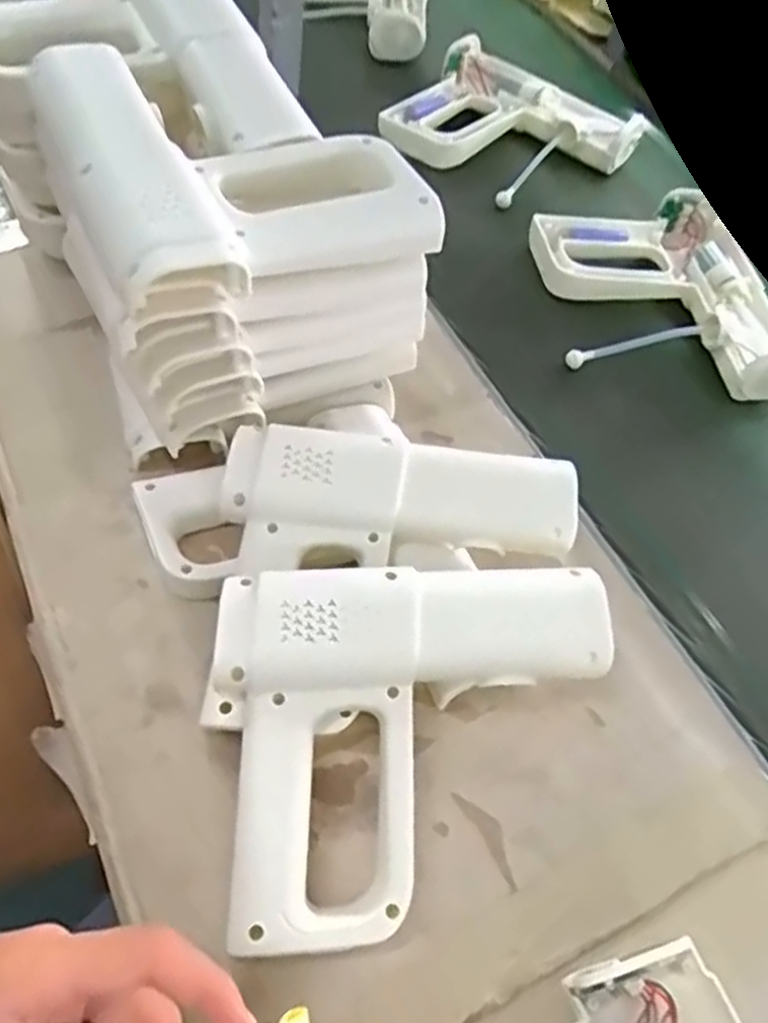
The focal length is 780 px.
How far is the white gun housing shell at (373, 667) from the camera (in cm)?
39.7
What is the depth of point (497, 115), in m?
0.756
